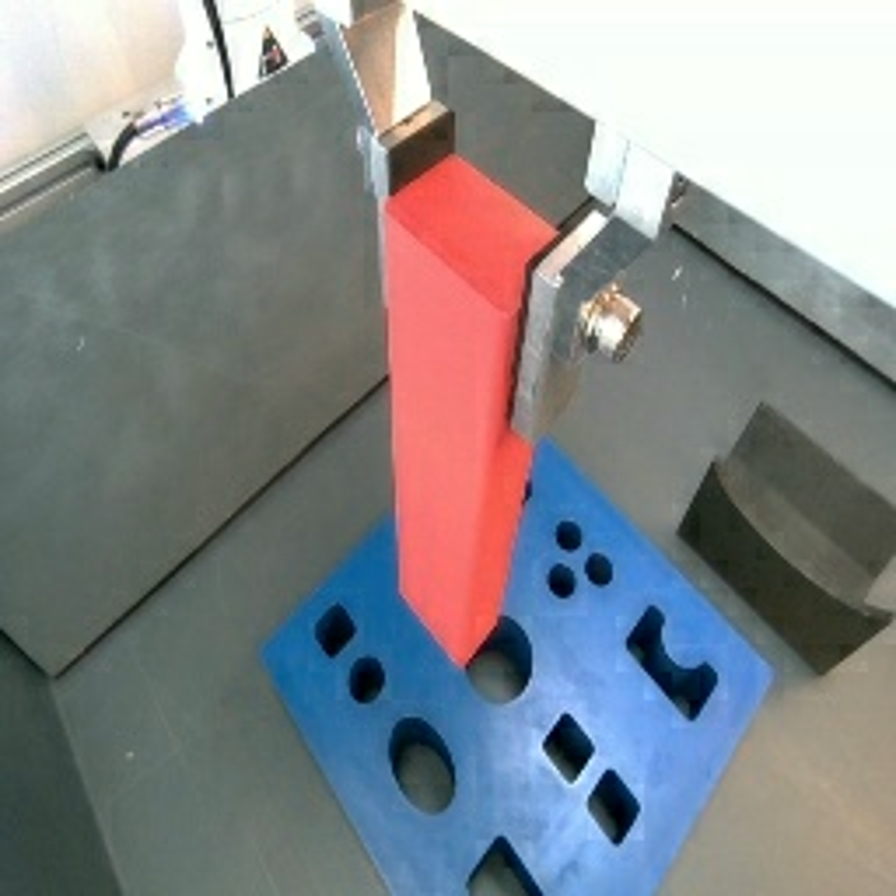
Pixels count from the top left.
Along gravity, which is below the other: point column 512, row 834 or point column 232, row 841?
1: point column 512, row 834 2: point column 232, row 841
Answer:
2: point column 232, row 841
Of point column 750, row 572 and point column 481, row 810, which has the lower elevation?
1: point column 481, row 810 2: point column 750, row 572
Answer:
2: point column 750, row 572
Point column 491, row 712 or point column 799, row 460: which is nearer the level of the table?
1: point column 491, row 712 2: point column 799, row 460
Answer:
2: point column 799, row 460
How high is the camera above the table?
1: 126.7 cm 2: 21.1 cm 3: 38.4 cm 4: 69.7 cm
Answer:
3: 38.4 cm
